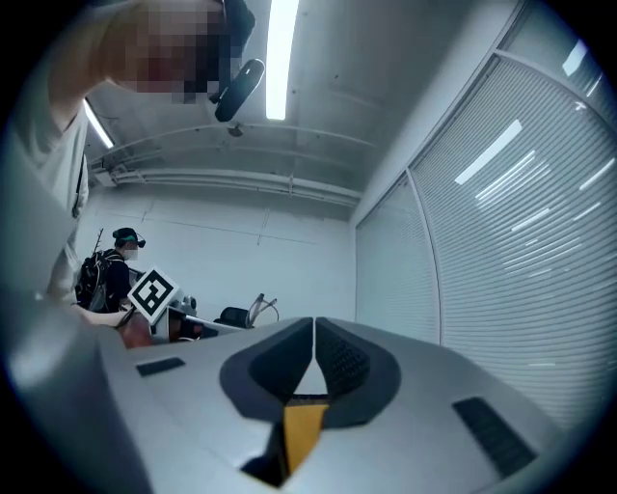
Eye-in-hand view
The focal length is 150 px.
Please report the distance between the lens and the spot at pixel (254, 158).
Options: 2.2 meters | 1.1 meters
2.2 meters

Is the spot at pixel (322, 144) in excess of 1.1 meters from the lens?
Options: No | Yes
Yes

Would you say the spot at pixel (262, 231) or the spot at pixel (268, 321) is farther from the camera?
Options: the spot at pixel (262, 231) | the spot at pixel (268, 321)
the spot at pixel (262, 231)

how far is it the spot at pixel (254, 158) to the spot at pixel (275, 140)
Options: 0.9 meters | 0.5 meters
0.5 meters

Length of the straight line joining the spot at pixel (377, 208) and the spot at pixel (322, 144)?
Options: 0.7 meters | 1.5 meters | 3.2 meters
1.5 meters

